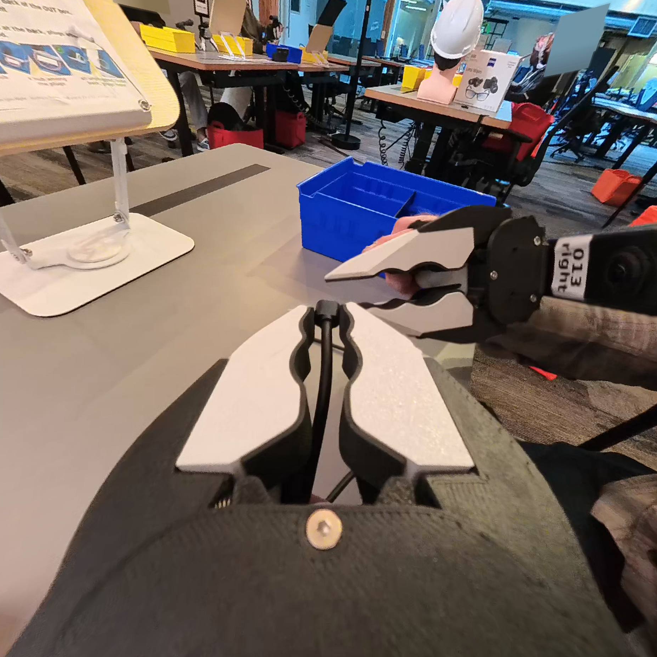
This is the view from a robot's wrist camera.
<question>Depth check: is the spot at (499, 16) in front of the spot at (349, 264) from the camera's point of view?</question>
<answer>No</answer>
<question>How do the spot at (440, 303) and the spot at (192, 409) compare, which is closer to the camera?</question>
<answer>The spot at (192, 409)</answer>
<question>Tell me how far into the scene the spot at (296, 384) sits, measured from the camera. No need to be exact.</question>
<answer>8 centimetres</answer>
<question>Compute the norm of the vector from the spot at (499, 16) to the spot at (440, 303). No need to be exact.</question>
<answer>773 centimetres</answer>
<question>Taking the spot at (46, 622) as the closer one, how much farther is the spot at (478, 426)? No need to be exact.</question>
<answer>3 centimetres</answer>
